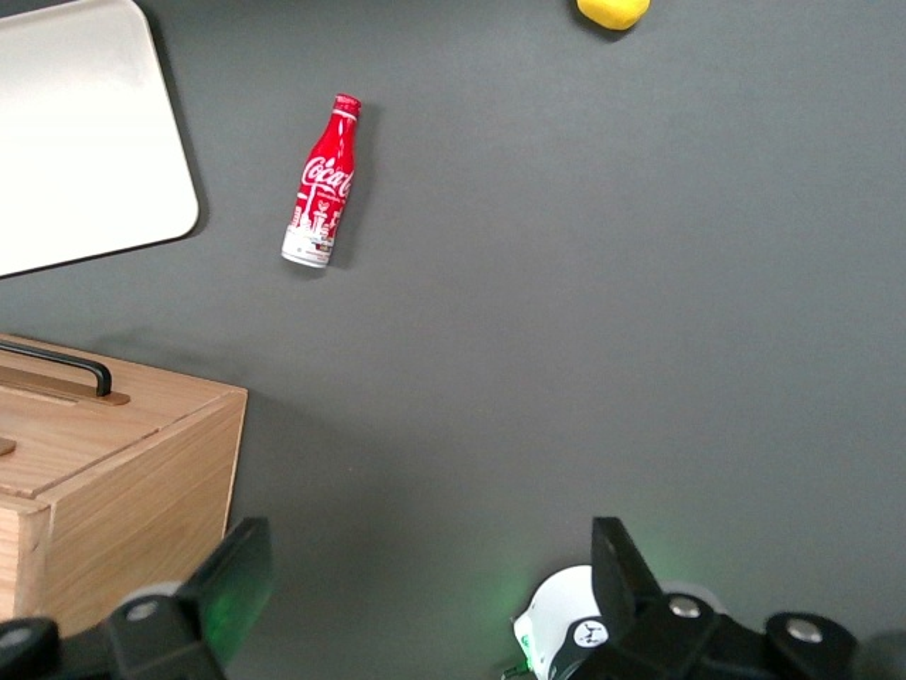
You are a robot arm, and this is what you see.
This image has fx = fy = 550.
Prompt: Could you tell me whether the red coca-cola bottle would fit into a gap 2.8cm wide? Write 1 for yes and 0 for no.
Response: 0

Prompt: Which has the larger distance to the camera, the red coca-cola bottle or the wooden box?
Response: It's the red coca-cola bottle.

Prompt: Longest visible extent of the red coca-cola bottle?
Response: Looks like 18.7cm.

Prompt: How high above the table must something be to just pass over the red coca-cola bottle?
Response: Its top is 4.9cm up.

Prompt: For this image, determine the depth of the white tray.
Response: The camera is 63.6cm from the white tray.

